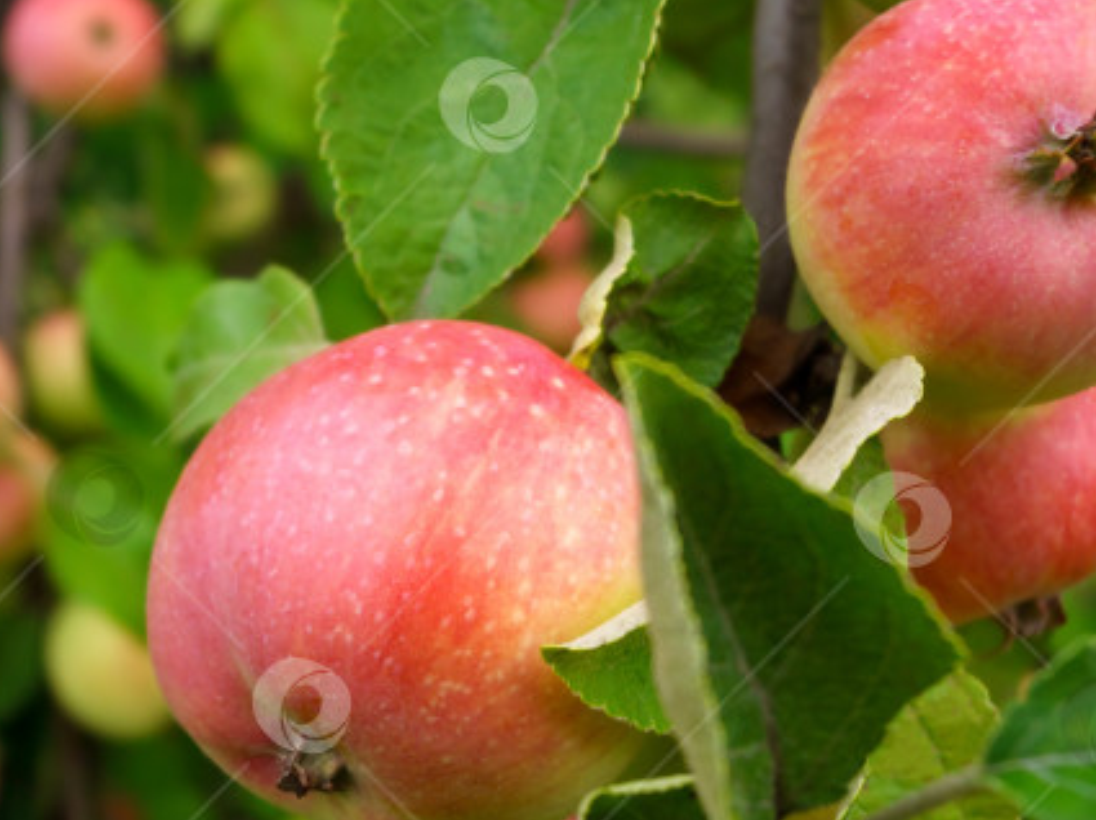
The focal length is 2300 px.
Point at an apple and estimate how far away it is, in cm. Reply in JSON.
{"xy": [403, 589], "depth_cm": 28.7}
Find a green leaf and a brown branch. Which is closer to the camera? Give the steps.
Green leaf: pixel (762, 615), depth ~ 26.4 cm
Brown branch: pixel (777, 96), depth ~ 34.3 cm
Compare the depths: 26.4 < 34.3
Closer to the camera: green leaf
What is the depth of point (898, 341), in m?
0.30
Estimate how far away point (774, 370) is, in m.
0.32
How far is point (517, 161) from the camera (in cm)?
31.8
